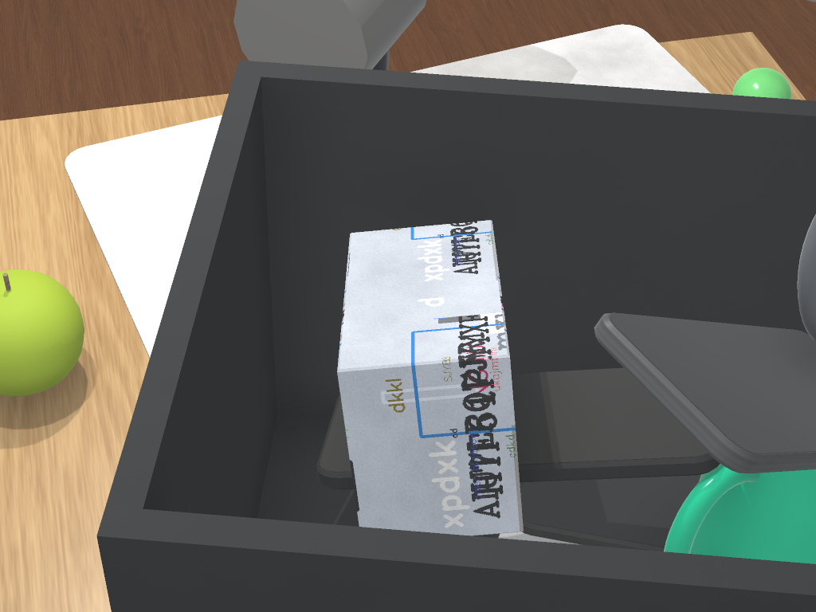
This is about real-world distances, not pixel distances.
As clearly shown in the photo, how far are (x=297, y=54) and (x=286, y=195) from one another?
0.169 m

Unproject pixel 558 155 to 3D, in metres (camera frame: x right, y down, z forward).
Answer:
(0.066, -0.066, 0.620)

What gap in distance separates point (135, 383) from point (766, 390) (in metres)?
0.393

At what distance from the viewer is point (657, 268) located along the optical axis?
2.165ft

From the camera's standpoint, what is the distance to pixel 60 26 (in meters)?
2.578

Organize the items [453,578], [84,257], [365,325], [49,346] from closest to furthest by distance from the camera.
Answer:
[453,578] < [365,325] < [49,346] < [84,257]

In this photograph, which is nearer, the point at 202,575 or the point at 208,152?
the point at 202,575

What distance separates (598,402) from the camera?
1.916 ft

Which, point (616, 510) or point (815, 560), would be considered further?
point (616, 510)

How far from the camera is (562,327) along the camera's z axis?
691mm

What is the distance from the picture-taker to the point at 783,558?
559 millimetres

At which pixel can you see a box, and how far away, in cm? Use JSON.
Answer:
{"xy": [429, 382], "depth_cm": 50.6}

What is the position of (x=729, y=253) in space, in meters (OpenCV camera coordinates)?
(0.149, -0.024, 0.651)

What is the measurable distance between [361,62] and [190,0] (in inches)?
77.76

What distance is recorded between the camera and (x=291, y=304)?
0.695m

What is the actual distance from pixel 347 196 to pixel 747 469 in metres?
0.266

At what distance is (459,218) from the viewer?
2.129ft

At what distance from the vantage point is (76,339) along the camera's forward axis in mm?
745
